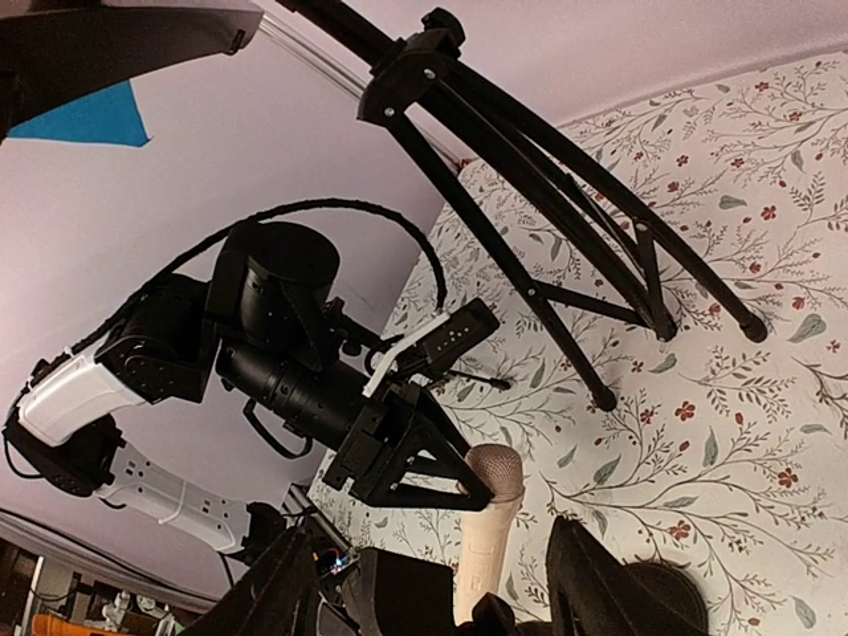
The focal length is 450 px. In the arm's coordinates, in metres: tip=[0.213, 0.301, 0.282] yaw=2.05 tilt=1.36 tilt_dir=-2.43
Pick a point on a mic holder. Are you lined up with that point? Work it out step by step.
Mic holder: pixel (416, 69)
Spot straight below the gripper: (729, 587)
Offset right in the picture ≈ 0.038 m (measured in the arm's xy plane; from this camera angle, the point appears left of the landing spot)
Offset up in the picture ≈ 0.197 m
Picture right, in the arm's axes = (cos(yaw), sin(yaw)) = (cos(2.05), sin(2.05)) = (-0.461, 0.887)
Picture up, in the arm's axes = (-sin(yaw), cos(yaw)) = (-0.887, -0.461)
Move = offset right × picture right + offset up × picture up = 0.038 × (-0.461, 0.887) + 0.197 × (-0.887, -0.461) = (-0.192, -0.057) m
Goal = tip + move = (0.213, 0.301) + (-0.192, -0.057) = (0.021, 0.244) m
Length of the move = √((-0.192)² + (-0.057)²) = 0.200 m
Lined up (within 0.02 m)? 0.200 ≥ 0.02, so no
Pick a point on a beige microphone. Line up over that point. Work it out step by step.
Beige microphone: pixel (496, 463)
Spot straight below the gripper: (729, 587)
Offset right in the picture ≈ -0.095 m
Offset up in the picture ≈ 0.112 m
Picture right, in the arm's axes = (cos(yaw), sin(yaw)) = (cos(2.05), sin(2.05)) = (-0.461, 0.887)
Picture up, in the arm's axes = (-sin(yaw), cos(yaw)) = (-0.887, -0.461)
Move = offset right × picture right + offset up × picture up = -0.095 × (-0.461, 0.887) + 0.112 × (-0.887, -0.461) = (-0.056, -0.136) m
Goal = tip + move = (0.213, 0.301) + (-0.056, -0.136) = (0.157, 0.165) m
Length of the move = √((-0.056)² + (-0.136)²) = 0.147 m
Lined up already (within 0.02 m)? 0.147 ≥ 0.02, so no
